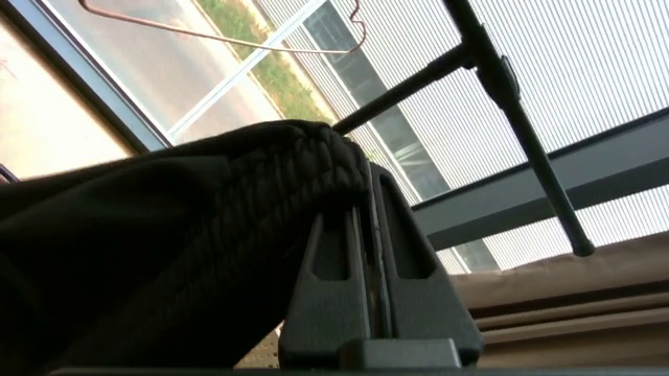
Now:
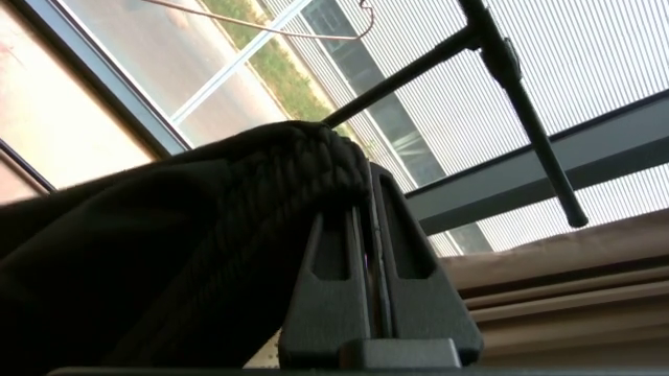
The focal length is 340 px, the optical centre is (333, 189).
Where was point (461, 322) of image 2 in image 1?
on the gripper
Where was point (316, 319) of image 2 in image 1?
on the gripper
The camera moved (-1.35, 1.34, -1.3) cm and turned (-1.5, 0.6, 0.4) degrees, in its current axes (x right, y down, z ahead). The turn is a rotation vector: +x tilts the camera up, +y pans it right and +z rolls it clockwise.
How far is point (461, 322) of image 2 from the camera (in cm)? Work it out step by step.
In image 1: it moves with the camera, so can't triangulate
Depth: about 7.4 cm
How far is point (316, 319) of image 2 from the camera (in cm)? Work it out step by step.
In image 1: it moves with the camera, so can't triangulate
Depth: about 7.4 cm
